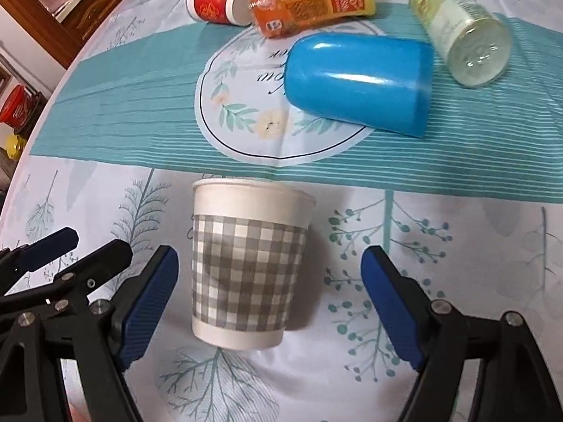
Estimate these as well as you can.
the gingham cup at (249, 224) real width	6 cm
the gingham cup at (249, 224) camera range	13 cm
